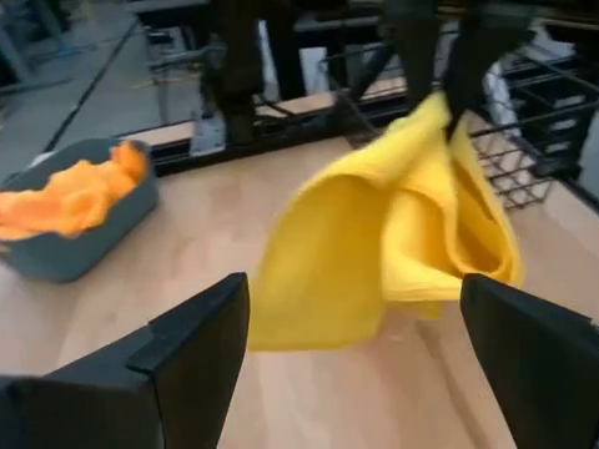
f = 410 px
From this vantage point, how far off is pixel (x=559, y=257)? roughly 0.378 meters
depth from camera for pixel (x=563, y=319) roughly 0.073 meters
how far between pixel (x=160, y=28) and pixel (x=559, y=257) roughly 1.071 meters
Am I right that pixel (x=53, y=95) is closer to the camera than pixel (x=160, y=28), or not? no
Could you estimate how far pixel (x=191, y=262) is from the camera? roughly 0.469 meters
